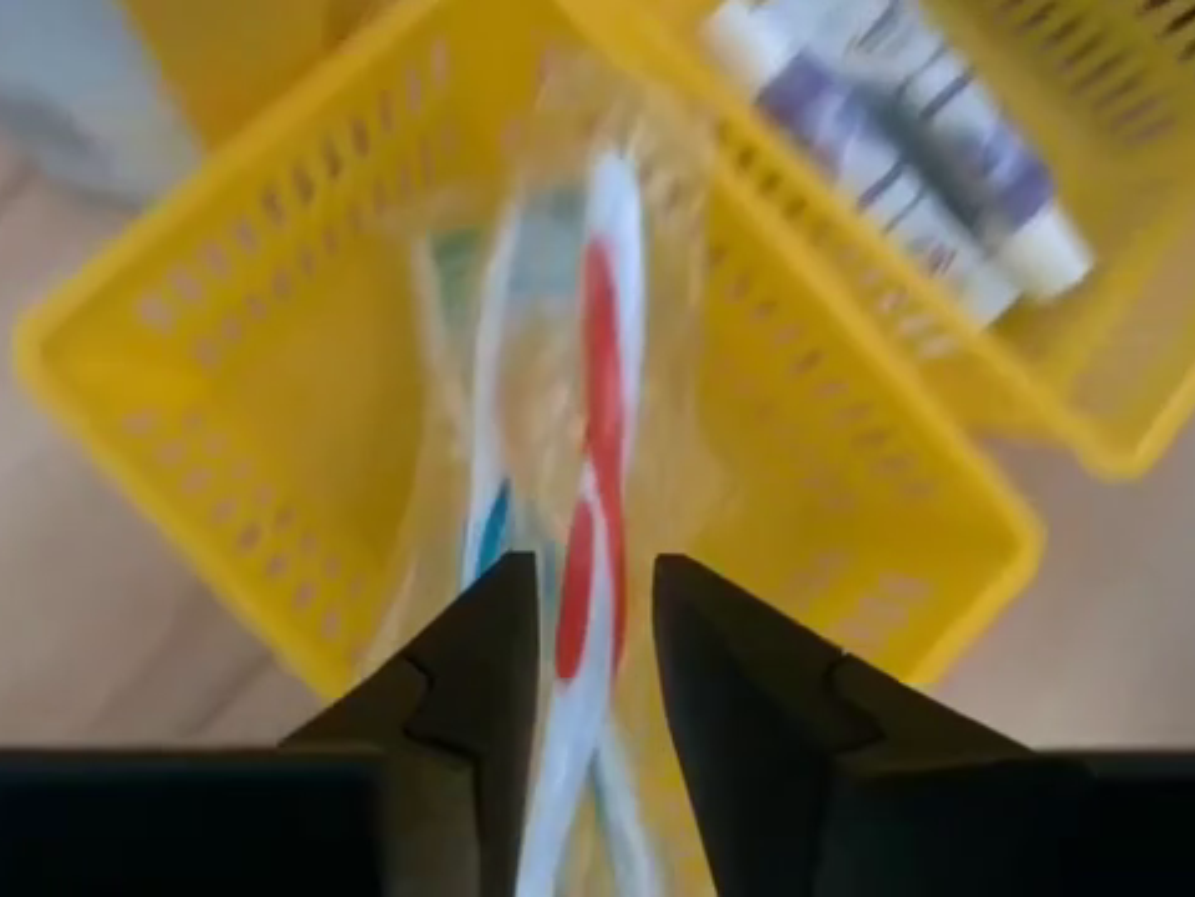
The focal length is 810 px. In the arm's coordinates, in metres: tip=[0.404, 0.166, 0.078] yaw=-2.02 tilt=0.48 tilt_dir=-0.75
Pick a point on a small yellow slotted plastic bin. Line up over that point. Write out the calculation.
Small yellow slotted plastic bin: pixel (217, 360)
Spot straight below the gripper: (518, 572)
Gap right in the image: about -0.067 m
Gap up in the image: about 0.047 m
Image right, in the arm's axes = (cos(yaw), sin(yaw)) = (cos(-2.02), sin(-2.02)) = (-0.434, -0.901)
Image up, in the arm's axes = (-sin(yaw), cos(yaw)) = (0.901, -0.434)
Move = gap right * image right + gap up * image up = -0.067 * (-0.434, -0.901) + 0.047 * (0.901, -0.434) = (0.071, 0.040) m
Target = tip + move = (0.404, 0.166) + (0.071, 0.040) = (0.475, 0.206) m
Length of the move = sqrt(0.071^2 + 0.040^2) = 0.081 m
Already lined up (within 0.02 m)? 0.081 >= 0.02, so no
